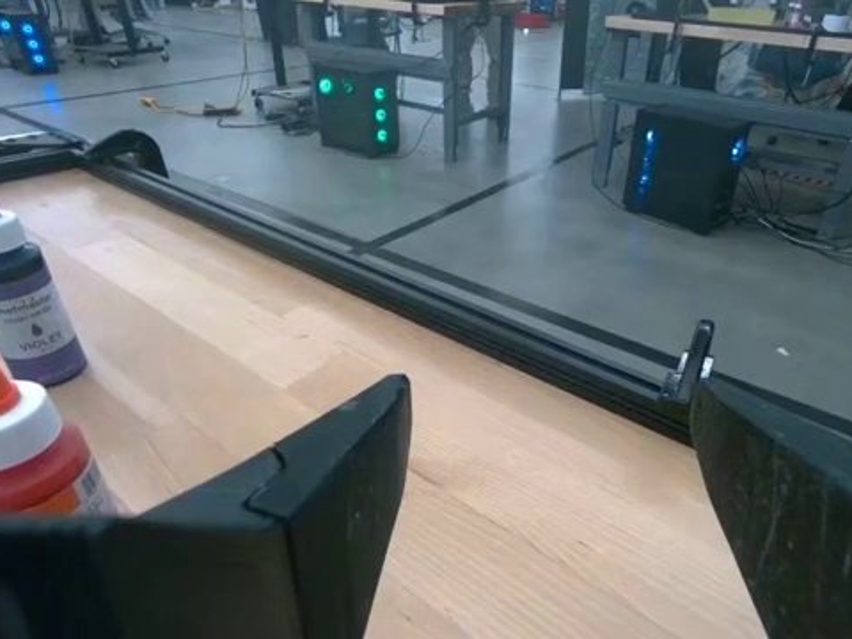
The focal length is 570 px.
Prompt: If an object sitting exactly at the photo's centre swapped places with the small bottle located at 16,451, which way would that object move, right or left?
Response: left

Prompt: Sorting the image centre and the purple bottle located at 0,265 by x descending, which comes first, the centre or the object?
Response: the centre

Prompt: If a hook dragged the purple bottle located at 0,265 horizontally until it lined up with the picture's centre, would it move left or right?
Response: right

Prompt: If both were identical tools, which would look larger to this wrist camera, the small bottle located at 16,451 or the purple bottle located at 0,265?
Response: the small bottle

